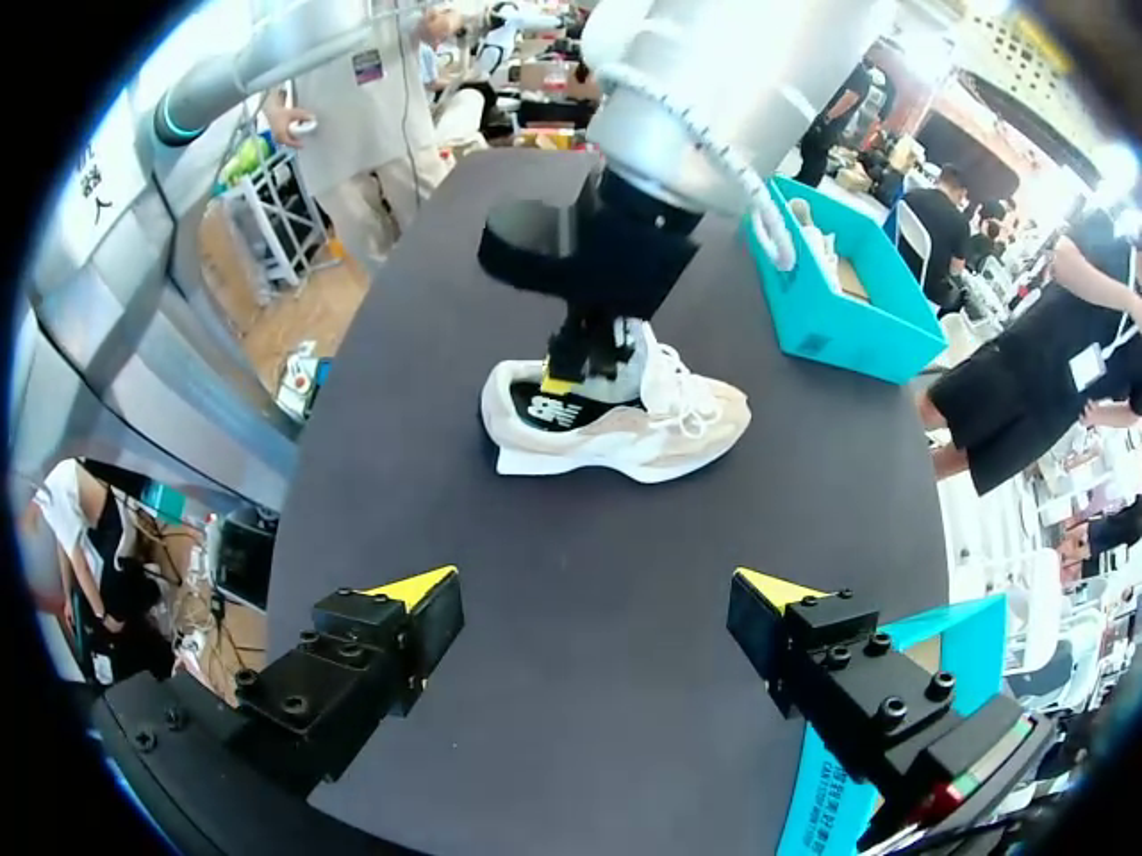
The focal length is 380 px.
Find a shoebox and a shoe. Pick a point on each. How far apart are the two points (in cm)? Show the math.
Shoebox: at (875, 325), depth ≈ 41.7 cm
Shoe: at (684, 418), depth ≈ 35.5 cm
Gap across the image ≈ 35.0 cm
Depth gap = 41.7 − 35.5 = 6.2 cm
Straight-line distance = √(gap across the image² + depth gap²) = √(35.0² + 6.2²) = 35.5 cm
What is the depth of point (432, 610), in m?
0.085
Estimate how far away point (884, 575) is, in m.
0.382
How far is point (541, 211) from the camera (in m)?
0.197
